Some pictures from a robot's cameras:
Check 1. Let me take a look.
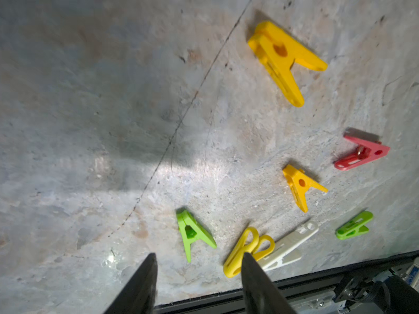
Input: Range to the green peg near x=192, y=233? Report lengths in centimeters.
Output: 14.7 cm
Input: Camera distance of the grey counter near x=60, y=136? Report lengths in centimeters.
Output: 9.2 cm
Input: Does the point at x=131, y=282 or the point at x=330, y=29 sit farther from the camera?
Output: The point at x=330, y=29
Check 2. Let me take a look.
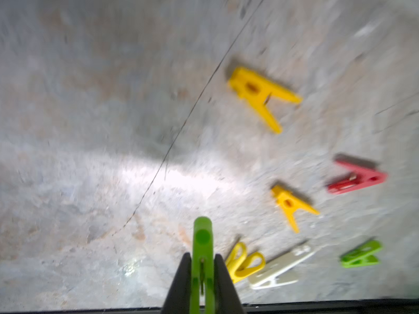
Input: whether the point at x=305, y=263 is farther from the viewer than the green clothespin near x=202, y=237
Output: Yep
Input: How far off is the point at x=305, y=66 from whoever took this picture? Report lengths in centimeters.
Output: 14.3 cm
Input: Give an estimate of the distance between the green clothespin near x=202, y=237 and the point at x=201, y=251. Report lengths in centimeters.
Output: 0.6 cm
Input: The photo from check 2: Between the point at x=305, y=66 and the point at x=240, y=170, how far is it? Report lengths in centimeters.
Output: 9.3 cm
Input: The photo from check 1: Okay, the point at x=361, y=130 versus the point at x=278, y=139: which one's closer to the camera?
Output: The point at x=278, y=139
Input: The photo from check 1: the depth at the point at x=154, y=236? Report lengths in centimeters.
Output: 14.2 cm
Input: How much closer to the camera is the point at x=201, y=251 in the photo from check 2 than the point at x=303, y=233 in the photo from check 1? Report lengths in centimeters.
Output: 11.6 cm
